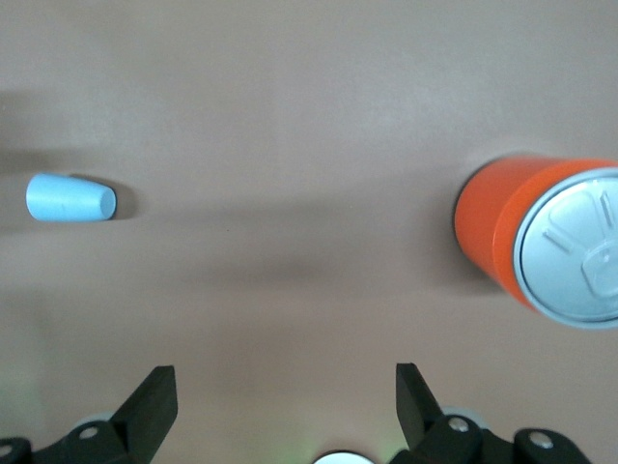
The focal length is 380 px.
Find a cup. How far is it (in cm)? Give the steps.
Location: (69, 197)
Edge pixels: (71, 176), (71, 221)
Size in pixels = 221 - 176 = 45 px
Actual size ≈ 7.1 cm
Distance from the camera = focal length · actual size / size in pixels = 380 · 7.1 / 45 = 60.0 cm
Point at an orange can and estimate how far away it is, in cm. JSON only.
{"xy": [541, 243], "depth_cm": 37.7}
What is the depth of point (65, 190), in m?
0.564
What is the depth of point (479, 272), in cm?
58.7
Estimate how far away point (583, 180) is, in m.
0.359
